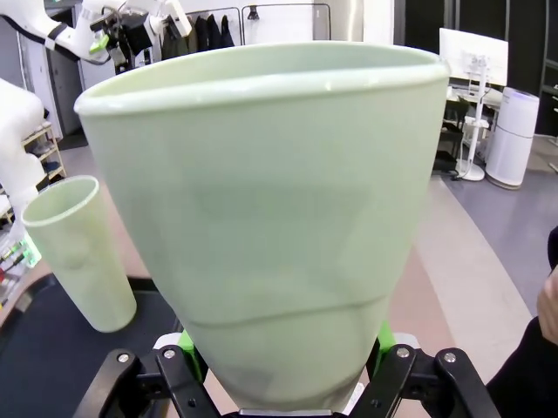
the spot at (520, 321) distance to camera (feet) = 4.0
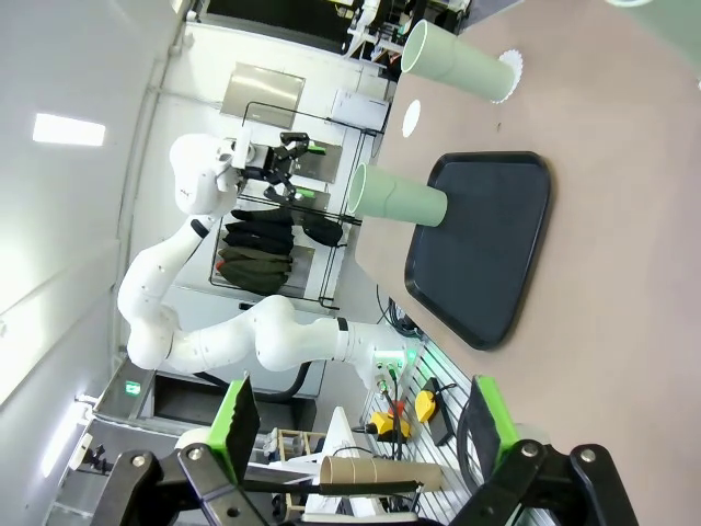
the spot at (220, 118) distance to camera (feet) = 13.0
